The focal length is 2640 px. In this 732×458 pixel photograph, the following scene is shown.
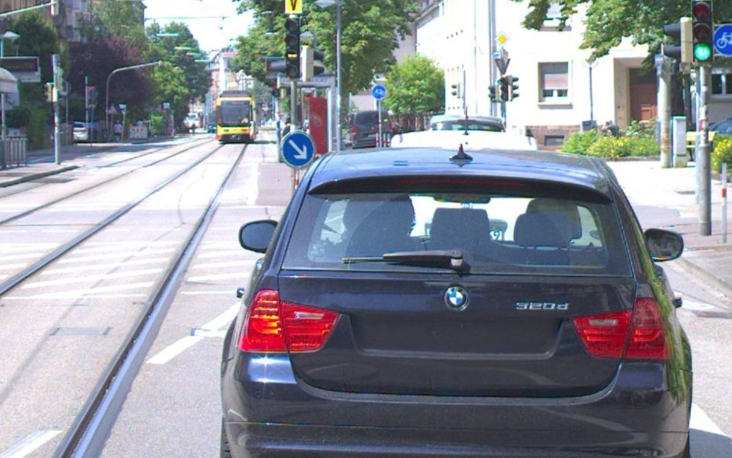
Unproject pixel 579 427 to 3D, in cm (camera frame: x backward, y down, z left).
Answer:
(-893, 67, -72)

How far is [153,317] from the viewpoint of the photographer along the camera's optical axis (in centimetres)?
2024

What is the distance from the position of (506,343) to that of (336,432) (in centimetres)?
67

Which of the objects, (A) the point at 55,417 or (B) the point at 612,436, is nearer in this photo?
(B) the point at 612,436

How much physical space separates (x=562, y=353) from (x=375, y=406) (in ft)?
2.17

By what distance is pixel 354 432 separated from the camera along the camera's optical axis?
29.3 ft

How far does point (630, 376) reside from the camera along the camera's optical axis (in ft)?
29.5

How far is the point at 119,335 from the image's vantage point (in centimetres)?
1866

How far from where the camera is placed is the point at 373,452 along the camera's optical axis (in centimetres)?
888

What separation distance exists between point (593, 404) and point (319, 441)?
3.09 ft

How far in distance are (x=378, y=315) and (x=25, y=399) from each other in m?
5.59

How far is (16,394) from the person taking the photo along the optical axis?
48.2 feet

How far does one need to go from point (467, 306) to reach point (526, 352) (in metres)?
0.28

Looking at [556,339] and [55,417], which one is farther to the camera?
[55,417]

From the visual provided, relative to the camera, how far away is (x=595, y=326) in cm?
899

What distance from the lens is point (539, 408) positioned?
29.4 feet

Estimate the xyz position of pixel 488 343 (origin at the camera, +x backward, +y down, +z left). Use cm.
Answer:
(-909, 39, -42)

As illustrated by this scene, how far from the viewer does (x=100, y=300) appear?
72.2 ft

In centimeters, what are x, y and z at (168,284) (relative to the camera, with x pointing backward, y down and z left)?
(-2405, 50, 179)

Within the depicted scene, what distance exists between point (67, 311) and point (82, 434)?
8347 millimetres
